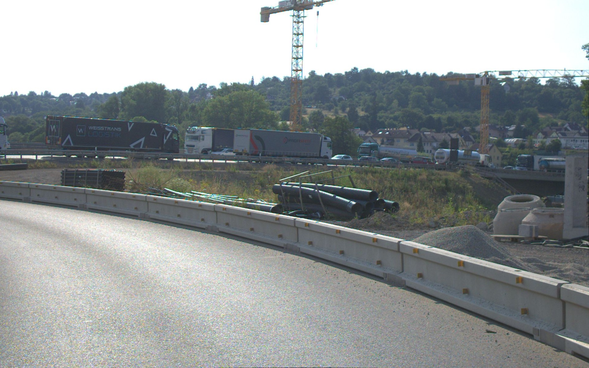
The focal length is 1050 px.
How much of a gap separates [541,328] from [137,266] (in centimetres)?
724

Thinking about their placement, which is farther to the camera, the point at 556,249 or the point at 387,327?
the point at 556,249

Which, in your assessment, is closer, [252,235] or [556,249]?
[252,235]

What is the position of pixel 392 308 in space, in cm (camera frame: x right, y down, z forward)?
(101, 128, 1059)

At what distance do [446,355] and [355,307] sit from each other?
2574 millimetres

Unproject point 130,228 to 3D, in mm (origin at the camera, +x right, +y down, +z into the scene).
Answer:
(-3218, 951, 20870)

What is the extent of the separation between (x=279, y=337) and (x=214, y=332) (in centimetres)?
60

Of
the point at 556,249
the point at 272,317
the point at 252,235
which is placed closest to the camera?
the point at 272,317

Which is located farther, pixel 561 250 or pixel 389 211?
pixel 389 211

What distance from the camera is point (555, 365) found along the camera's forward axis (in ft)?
25.5

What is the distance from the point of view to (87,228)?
20.9m

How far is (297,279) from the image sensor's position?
12983mm

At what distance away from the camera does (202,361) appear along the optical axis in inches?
311

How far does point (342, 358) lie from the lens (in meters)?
8.07

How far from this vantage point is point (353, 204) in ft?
106

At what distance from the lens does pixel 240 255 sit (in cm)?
1573

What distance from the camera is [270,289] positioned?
1211 centimetres

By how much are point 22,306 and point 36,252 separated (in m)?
5.92

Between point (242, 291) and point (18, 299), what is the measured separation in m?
2.45

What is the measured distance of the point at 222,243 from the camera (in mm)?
17516

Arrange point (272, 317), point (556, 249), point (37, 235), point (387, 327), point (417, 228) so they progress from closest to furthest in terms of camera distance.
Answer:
1. point (387, 327)
2. point (272, 317)
3. point (37, 235)
4. point (556, 249)
5. point (417, 228)

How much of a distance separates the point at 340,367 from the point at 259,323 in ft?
6.64

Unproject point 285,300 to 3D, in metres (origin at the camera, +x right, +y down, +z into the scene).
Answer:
(-0.08, 1.28, 11.19)
